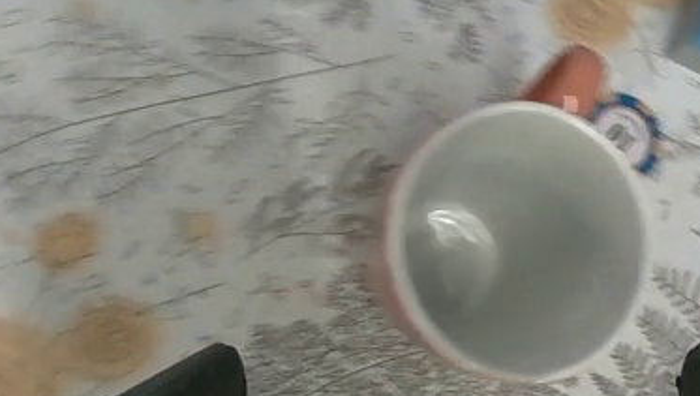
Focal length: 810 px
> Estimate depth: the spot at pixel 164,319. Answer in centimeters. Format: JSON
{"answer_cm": 31.0}
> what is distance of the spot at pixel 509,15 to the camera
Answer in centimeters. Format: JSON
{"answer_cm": 34.9}
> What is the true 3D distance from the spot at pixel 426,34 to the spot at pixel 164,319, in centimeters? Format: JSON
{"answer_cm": 15.4}
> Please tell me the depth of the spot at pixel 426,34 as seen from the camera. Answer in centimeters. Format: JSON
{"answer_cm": 34.2}
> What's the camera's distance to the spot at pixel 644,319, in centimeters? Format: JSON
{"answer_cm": 34.2}
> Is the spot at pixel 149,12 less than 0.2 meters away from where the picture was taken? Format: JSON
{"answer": false}
